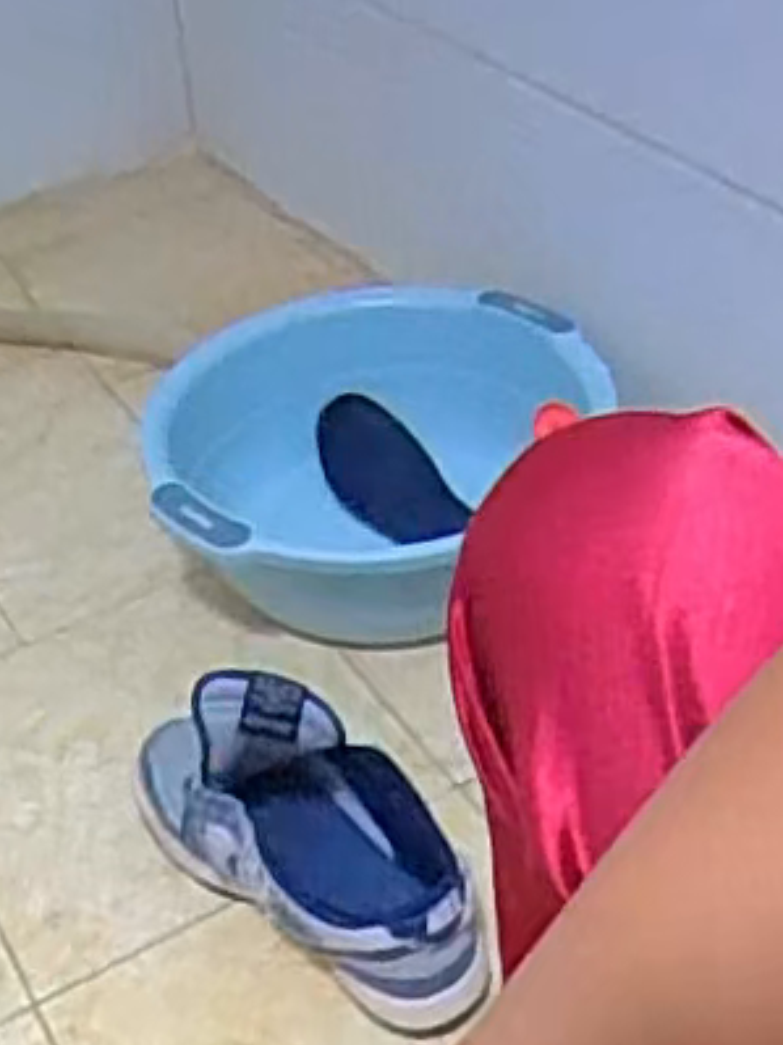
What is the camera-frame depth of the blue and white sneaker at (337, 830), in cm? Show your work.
Opposite edges: (158, 724), (481, 1004)
Physical size parallel to the image plane ≈ 25.7 cm
Size in the image = √((481 − 158)² + (1004 − 724)²) = 427 px
Focal length ≈ 1460 px
Distance = focal length × physical size ÷ size in the image = 1460 × 25.7 ÷ 427 = 87.9 cm
